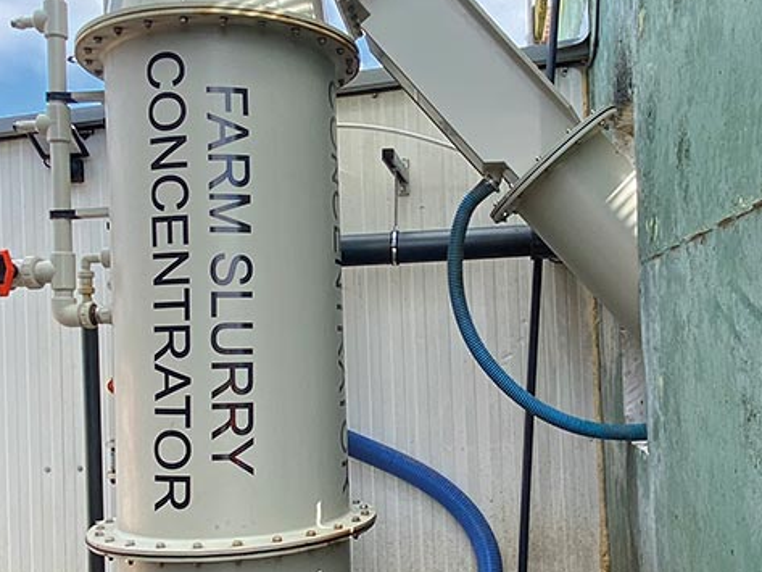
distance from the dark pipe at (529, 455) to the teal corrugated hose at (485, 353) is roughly 0.6 metres
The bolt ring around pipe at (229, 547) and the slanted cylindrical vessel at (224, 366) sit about 0.5 metres from each other.
